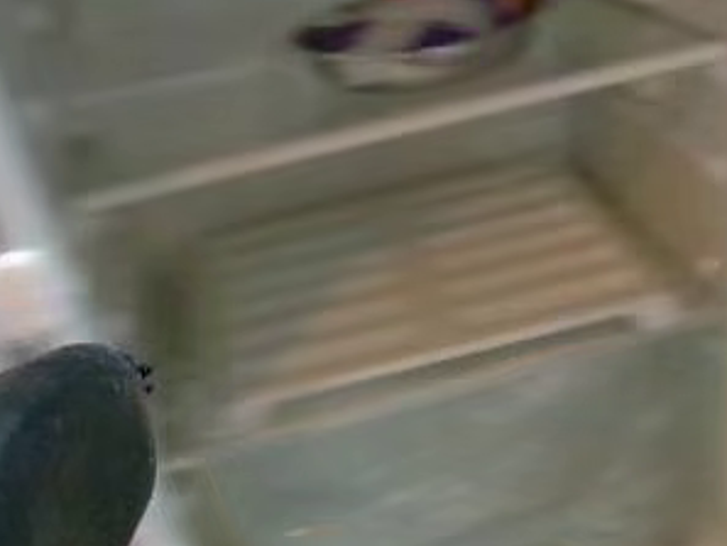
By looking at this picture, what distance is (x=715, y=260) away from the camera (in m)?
0.66

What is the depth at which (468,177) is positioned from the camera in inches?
33.54

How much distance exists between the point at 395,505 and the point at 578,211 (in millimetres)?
266

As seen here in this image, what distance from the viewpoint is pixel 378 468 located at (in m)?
0.66

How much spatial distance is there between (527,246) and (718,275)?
0.464ft

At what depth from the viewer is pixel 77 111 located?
54.1 centimetres

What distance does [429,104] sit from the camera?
0.58 m

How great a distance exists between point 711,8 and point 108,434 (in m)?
0.57

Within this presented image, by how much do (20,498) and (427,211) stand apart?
75.0cm

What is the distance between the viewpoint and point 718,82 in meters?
0.60

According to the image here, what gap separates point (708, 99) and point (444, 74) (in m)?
0.17

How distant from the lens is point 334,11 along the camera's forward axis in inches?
27.17

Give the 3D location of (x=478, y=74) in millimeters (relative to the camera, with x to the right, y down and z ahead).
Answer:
(67, -115, 589)

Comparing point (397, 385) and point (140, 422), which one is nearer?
point (140, 422)

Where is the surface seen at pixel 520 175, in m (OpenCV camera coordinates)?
(0.131, -0.081, 0.841)

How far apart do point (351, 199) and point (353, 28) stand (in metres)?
0.23

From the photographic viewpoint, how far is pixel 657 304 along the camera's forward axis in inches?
25.38

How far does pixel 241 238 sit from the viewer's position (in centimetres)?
82.6

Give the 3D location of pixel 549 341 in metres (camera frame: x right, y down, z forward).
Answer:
(0.121, 0.045, 0.647)
